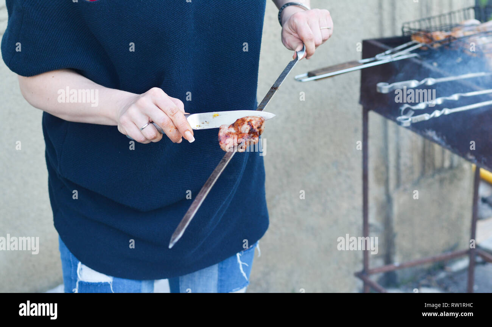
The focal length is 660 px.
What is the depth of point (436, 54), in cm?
163.2
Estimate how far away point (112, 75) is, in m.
1.145
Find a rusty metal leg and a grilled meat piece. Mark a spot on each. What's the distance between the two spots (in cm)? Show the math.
Rusty metal leg: pixel (365, 192), depth ≈ 187.6 cm
Grilled meat piece: pixel (241, 134), depth ≈ 109.9 cm
Offset in the image plane ≈ 37.2 cm
Depth offset = 187.6 − 109.9 = 77.7 cm
Straight-line distance = √(offset in the image plane² + depth offset²) = √(37.2² + 77.7²) = 86.1 cm
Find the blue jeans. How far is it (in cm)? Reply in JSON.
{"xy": [185, 284], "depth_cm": 133.2}
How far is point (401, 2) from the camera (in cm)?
213.2
